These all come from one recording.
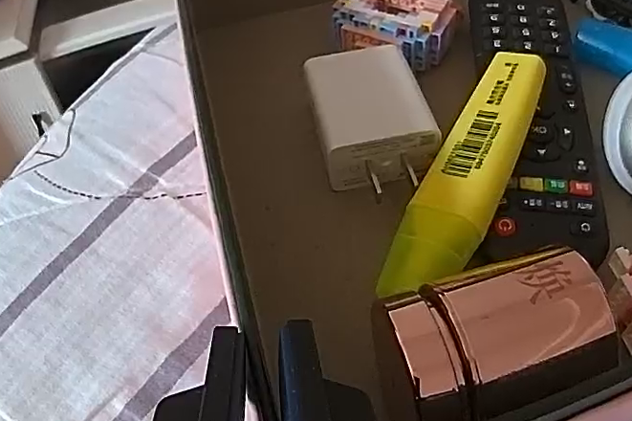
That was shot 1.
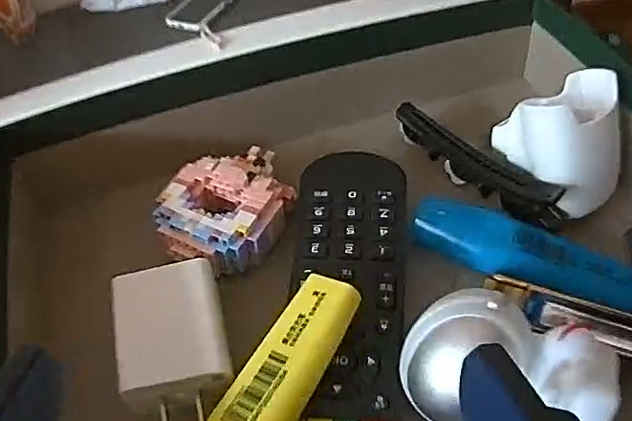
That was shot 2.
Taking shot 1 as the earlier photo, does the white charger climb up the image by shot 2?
No.

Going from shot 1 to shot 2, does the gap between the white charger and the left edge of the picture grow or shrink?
Shrink.

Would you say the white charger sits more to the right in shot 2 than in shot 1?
No.

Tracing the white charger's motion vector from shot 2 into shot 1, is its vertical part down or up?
Up.

